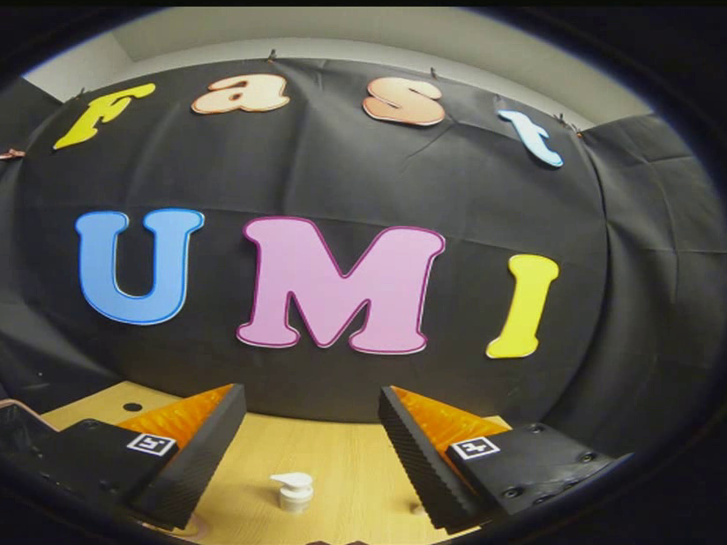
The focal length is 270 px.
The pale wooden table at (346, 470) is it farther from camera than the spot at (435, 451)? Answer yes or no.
Yes.
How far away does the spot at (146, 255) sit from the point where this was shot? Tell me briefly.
40.0 centimeters from the camera.
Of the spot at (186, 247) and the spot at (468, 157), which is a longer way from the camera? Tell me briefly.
It's the spot at (468, 157).
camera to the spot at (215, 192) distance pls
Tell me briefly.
The camera is 42.5 centimeters from the spot at (215, 192).
